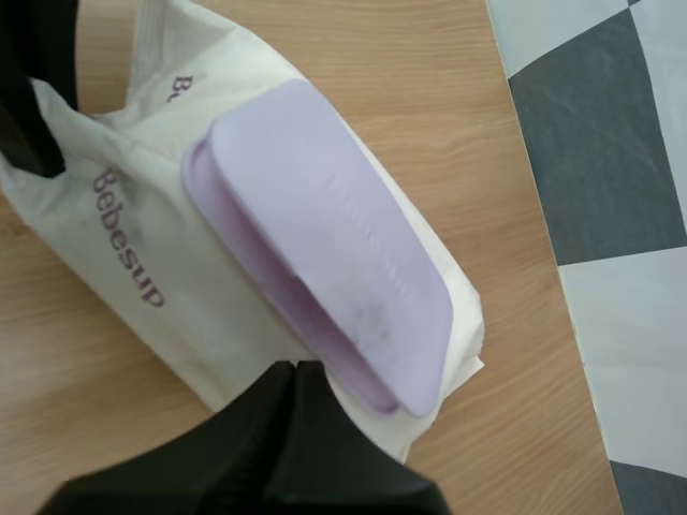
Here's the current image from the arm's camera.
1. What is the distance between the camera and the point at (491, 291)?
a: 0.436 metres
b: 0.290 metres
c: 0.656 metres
b: 0.290 metres
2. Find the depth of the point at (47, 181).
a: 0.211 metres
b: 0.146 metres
b: 0.146 metres
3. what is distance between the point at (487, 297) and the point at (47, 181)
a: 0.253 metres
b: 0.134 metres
a: 0.253 metres
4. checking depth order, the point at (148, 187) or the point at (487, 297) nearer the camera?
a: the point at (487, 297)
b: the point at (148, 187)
b: the point at (148, 187)
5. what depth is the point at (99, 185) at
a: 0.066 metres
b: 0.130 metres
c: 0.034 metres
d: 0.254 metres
b: 0.130 metres
